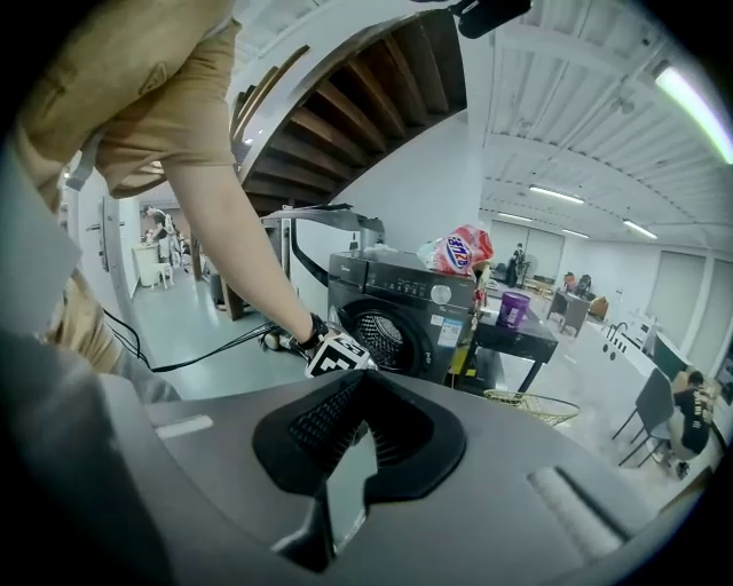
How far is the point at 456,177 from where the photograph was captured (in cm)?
154.5

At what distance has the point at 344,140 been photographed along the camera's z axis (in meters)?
1.370

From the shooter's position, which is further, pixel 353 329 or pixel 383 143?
pixel 383 143

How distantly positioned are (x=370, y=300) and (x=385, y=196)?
1.660 meters

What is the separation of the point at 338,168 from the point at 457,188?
1325mm

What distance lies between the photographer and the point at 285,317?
0.800ft

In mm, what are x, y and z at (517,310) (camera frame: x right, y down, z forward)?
(808, 134, 772)

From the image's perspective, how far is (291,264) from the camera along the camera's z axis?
39.49 inches

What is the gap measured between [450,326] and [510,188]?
4.549 m

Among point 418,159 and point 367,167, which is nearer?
point 418,159

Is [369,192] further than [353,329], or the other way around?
[369,192]

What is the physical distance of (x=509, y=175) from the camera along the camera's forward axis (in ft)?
8.288

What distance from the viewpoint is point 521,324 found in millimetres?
830

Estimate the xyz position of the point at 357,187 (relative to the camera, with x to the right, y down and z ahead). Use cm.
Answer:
(-14.4, -125.3, 200.3)

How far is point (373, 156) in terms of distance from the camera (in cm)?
178.2

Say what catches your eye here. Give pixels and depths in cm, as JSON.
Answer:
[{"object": "detergent bag", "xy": [458, 246], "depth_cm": 56.2}, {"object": "dark front-loading washing machine", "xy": [402, 303], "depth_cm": 61.6}]

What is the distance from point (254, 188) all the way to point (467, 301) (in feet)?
6.458

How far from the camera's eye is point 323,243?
3.143 ft
